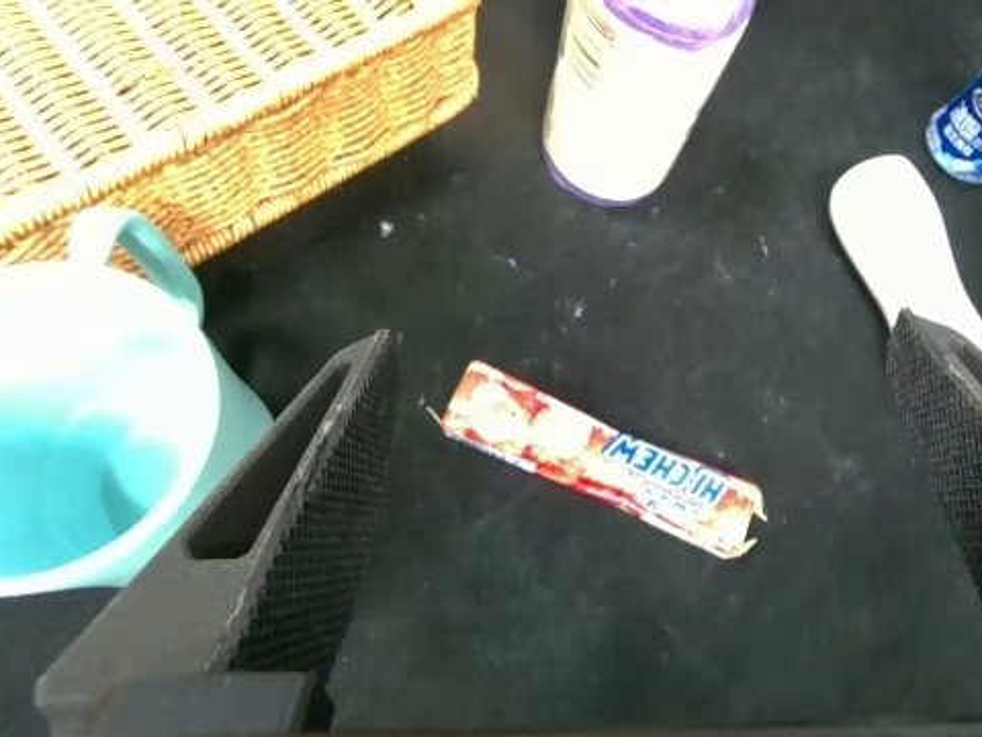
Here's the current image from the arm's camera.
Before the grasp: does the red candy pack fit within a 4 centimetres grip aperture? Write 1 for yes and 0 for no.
1
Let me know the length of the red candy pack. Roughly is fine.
12 centimetres.
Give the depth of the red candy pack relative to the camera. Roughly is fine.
25 centimetres.
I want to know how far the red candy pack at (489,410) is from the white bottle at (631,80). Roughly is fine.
13 centimetres.
